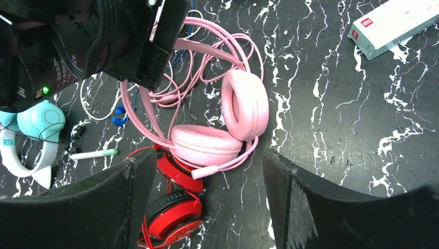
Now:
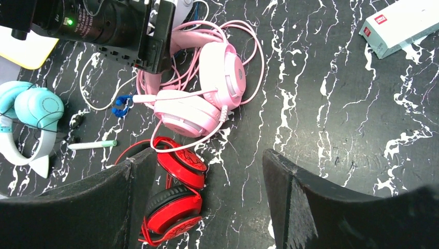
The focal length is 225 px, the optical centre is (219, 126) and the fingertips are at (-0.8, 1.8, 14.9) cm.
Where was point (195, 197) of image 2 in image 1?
[195, 201]
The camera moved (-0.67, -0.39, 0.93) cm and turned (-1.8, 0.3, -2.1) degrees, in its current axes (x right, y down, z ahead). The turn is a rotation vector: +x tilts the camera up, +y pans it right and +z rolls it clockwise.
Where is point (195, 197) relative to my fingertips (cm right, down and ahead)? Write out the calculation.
Same point in image 1: (195, 201)
Lens distortion: small
With the camera's turn undone = (195, 201) rotated by (1.8, -0.3, 2.1) degrees = (191, 192)
Disparity in y = 192 - 197 = -5 px, too small to triangulate
Depth by eye ≈ 32.5 cm
Right of the camera = (x - centre x) * depth / focal length = (195 - 219) * 32.5 / 225 = -3.5 cm
Down from the camera = (y - centre y) * depth / focal length = (197 - 126) * 32.5 / 225 = 10.3 cm
Offset = (right, down, depth) - fingertips = (-3.5, 10.3, 32.5) - (-0.8, 1.8, 14.9) = (-2.7, 8.5, 17.6) cm
Is that point where the fingertips would close? no
